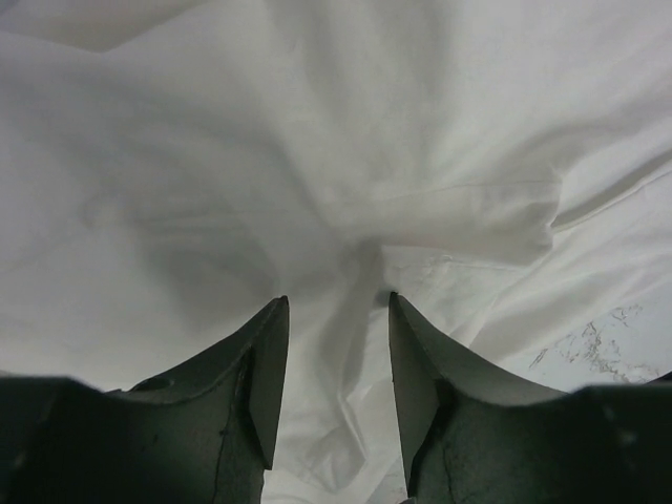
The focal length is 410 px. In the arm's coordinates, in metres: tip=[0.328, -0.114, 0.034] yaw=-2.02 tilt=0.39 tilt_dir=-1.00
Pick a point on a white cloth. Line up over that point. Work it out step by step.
White cloth: pixel (213, 158)
Where the gripper would land: (328, 276)
Offset right in the picture ≈ -0.035 m
Offset up in the picture ≈ 0.051 m
Picture right, in the arm's axes = (cos(yaw), sin(yaw)) = (cos(-2.02), sin(-2.02)) = (-0.434, -0.901)
Picture up, in the arm's axes = (-sin(yaw), cos(yaw)) = (0.901, -0.434)
Move = offset right × picture right + offset up × picture up = -0.035 × (-0.434, -0.901) + 0.051 × (0.901, -0.434) = (0.061, 0.009) m
Target = tip + move = (0.328, -0.114) + (0.061, 0.009) = (0.389, -0.105) m
Length of the move = √(0.061² + 0.009²) = 0.062 m
Already lined up (within 0.02 m)? 0.062 ≥ 0.02, so no
